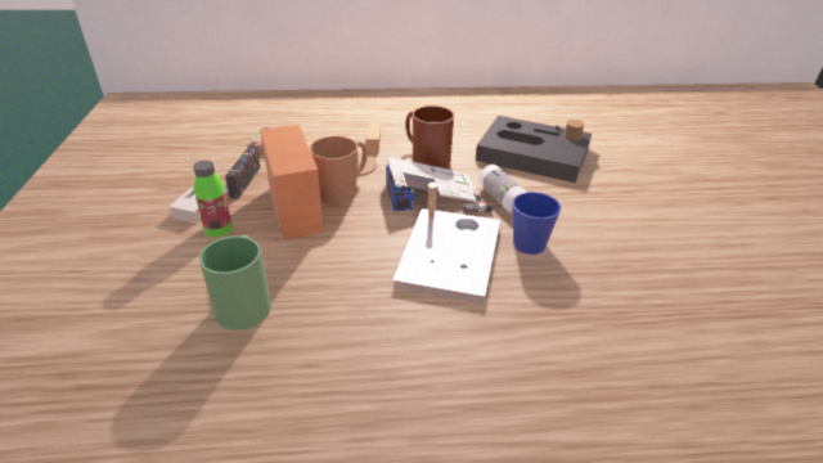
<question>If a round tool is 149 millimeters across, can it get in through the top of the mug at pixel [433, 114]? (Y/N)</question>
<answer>N</answer>
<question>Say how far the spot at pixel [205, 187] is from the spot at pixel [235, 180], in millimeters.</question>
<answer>123</answer>
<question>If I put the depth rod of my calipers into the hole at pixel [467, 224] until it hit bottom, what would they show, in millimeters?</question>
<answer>15</answer>
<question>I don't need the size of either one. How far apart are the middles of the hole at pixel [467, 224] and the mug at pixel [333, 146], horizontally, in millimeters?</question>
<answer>250</answer>
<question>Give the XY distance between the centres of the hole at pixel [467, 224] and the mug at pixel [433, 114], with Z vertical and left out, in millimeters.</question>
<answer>238</answer>
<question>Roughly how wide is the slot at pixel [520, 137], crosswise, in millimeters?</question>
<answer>41</answer>
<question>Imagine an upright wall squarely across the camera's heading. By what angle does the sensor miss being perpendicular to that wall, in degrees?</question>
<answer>53</answer>
